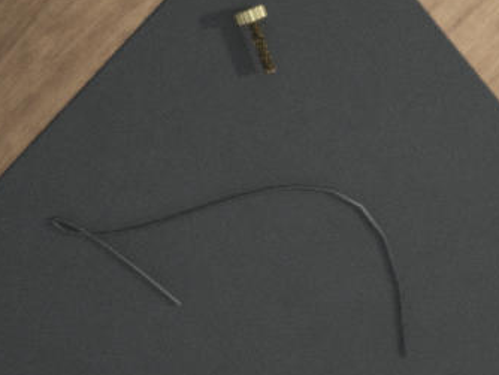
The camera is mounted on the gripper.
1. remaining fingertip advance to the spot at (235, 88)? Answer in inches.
12 in ahead.
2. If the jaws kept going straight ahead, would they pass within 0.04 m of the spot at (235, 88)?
No
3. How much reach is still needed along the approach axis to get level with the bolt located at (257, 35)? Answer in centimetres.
Roughly 29 cm.
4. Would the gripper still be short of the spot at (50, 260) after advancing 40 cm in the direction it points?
No
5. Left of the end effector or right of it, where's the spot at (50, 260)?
Should be left.
